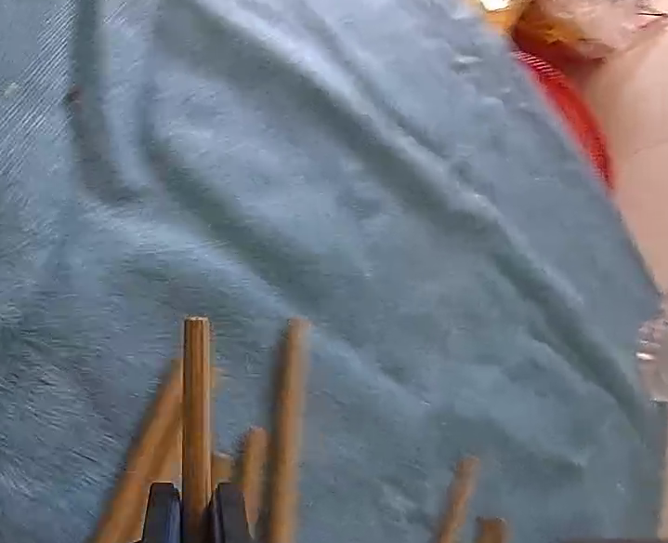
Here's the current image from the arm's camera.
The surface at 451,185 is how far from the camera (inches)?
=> 11.7 inches
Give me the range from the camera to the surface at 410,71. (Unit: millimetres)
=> 306 millimetres
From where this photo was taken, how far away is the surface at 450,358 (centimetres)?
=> 25.9 centimetres
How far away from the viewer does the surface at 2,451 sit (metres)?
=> 0.122 metres
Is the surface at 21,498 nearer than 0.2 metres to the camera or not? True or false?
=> True
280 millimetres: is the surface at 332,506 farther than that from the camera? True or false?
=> False
